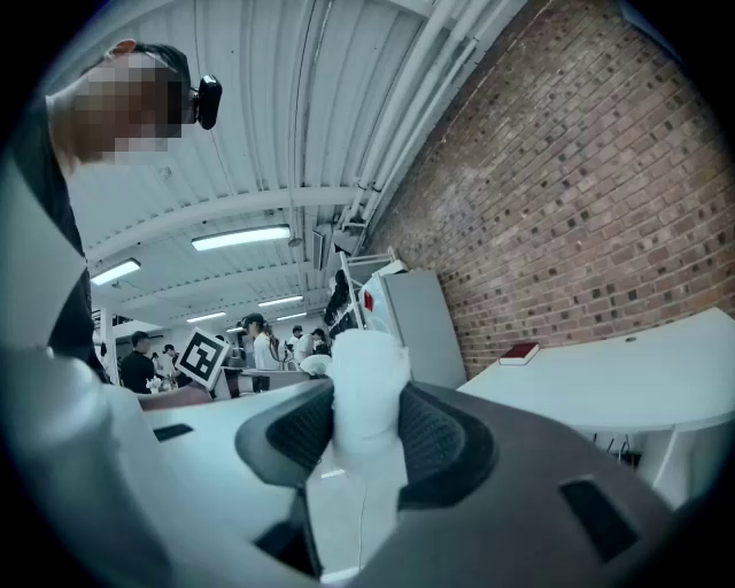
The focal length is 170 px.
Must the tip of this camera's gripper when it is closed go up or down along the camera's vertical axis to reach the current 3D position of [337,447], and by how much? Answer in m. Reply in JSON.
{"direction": "down", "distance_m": 0.043}

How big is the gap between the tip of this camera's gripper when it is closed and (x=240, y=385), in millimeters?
206

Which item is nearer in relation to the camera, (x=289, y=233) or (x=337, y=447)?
(x=337, y=447)

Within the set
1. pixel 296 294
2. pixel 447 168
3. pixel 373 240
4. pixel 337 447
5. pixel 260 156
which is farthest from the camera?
pixel 296 294

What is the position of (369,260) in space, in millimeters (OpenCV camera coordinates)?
(-3, -388, 1921)

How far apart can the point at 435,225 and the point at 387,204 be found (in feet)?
3.006

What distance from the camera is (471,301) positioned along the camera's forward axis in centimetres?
120.9

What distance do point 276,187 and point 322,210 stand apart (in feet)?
2.518

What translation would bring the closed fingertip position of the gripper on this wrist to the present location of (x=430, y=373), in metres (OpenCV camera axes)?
(0.445, 0.521, 1.038)

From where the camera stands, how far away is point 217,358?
17.7cm

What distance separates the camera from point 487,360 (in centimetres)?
111.8

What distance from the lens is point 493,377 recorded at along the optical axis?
720 mm

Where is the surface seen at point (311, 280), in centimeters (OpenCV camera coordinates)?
(-142.2, -33.6, 412.0)

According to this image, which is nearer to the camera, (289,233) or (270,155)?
(270,155)

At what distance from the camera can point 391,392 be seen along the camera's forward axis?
9.3 cm

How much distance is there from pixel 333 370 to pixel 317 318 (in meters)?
4.725

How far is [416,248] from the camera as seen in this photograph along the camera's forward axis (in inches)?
67.62

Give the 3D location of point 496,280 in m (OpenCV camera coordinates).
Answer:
(0.843, -0.091, 0.991)

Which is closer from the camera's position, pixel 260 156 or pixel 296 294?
pixel 260 156

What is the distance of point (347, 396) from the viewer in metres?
0.091

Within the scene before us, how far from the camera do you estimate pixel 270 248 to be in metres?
2.834

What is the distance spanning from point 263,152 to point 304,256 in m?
2.222

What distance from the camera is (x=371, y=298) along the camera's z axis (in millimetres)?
1373

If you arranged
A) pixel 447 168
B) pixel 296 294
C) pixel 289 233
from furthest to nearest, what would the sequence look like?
pixel 296 294, pixel 289 233, pixel 447 168

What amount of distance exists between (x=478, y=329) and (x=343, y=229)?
2.054 metres

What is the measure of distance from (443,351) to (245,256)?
3.504m

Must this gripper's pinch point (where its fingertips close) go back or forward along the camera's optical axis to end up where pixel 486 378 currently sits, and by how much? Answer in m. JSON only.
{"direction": "forward", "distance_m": 0.634}
